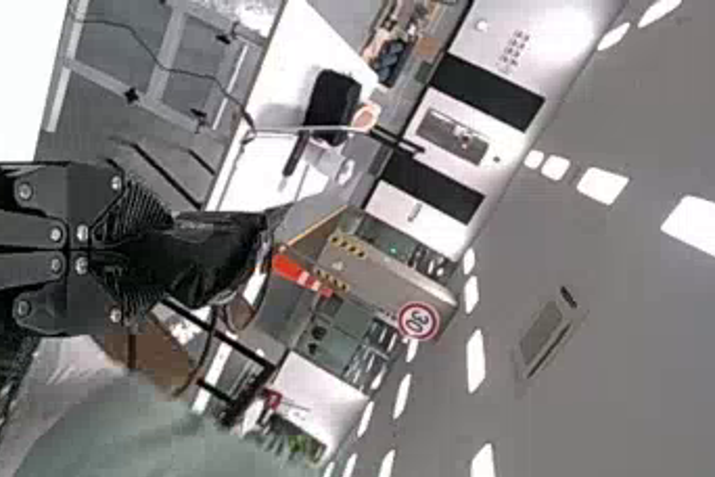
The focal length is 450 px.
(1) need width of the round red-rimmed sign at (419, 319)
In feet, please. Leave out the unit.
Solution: 1.3
